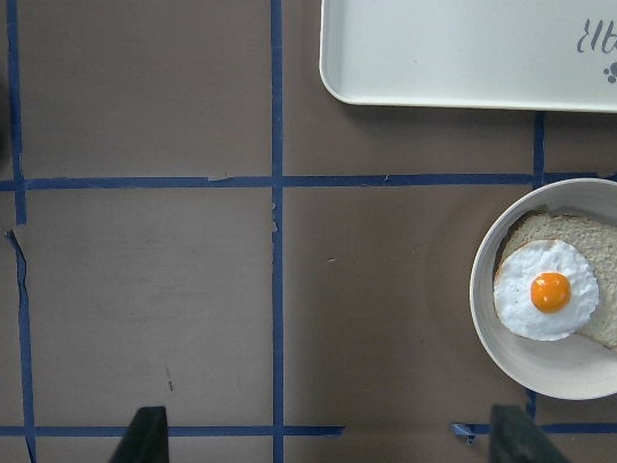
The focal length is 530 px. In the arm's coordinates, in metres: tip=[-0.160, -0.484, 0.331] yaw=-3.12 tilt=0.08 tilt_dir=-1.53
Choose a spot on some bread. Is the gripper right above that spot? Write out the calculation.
Bread: pixel (614, 250)
Going straight down, the gripper lands at: (300, 279)
Offset right in the picture: about 0.285 m
Offset up in the picture: about 0.022 m
Picture right, in the arm's axes = (cos(yaw), sin(yaw)) = (cos(-3.12), sin(-3.12)) = (-1.000, -0.022)
Picture up, in the arm's axes = (-sin(yaw), cos(yaw)) = (0.022, -1.000)
Move = offset right * picture right + offset up * picture up = 0.285 * (-1.000, -0.022) + 0.022 * (0.022, -1.000) = (-0.285, -0.028) m
Target = tip + move = (-0.160, -0.484) + (-0.285, -0.028) = (-0.445, -0.512) m
Length of the move = sqrt((-0.285)^2 + (-0.028)^2) = 0.286 m
Lined up (within 0.02 m)? 0.286 >= 0.02, so no
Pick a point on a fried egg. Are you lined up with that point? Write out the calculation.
Fried egg: pixel (545, 284)
Going straight down, the gripper lands at: (300, 279)
Offset right in the picture: about 0.216 m
Offset up in the picture: about -0.005 m
Picture right, in the arm's axes = (cos(yaw), sin(yaw)) = (cos(-3.12), sin(-3.12)) = (-1.000, -0.022)
Picture up, in the arm's axes = (-sin(yaw), cos(yaw)) = (0.022, -1.000)
Move = offset right * picture right + offset up * picture up = 0.216 * (-1.000, -0.022) + (-0.005) * (0.022, -1.000) = (-0.216, 0.000) m
Target = tip + move = (-0.160, -0.484) + (-0.216, 0.000) = (-0.376, -0.484) m
Length of the move = sqrt((-0.216)^2 + 0.000^2) = 0.216 m
Lined up (within 0.02 m)? 0.216 >= 0.02, so no
